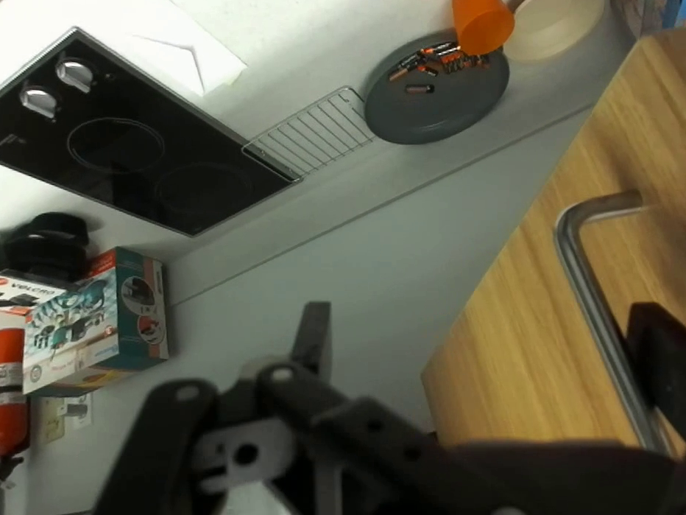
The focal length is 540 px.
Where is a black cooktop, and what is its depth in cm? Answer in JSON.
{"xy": [82, 123], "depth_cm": 81.6}
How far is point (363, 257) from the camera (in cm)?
107.5
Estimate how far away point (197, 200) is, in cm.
107.5
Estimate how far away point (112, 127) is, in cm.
83.8
